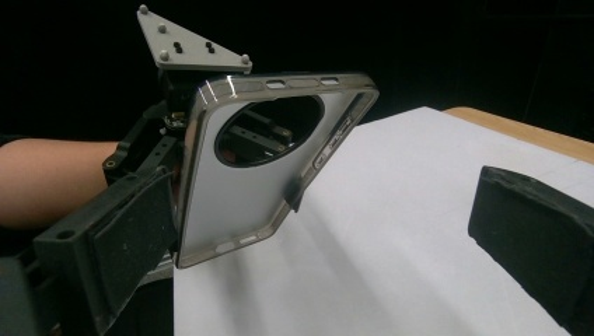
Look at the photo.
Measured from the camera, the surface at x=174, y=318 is 0.256m away.
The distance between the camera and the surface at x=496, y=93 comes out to 1.368m.
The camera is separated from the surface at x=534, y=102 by 1.317m.
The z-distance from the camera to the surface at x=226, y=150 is 0.238m.
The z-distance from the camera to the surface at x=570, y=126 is 1.341m.
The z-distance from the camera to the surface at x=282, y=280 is 0.277m.
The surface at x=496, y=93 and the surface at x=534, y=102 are 0.152m apart.
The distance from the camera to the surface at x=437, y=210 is 0.334m.
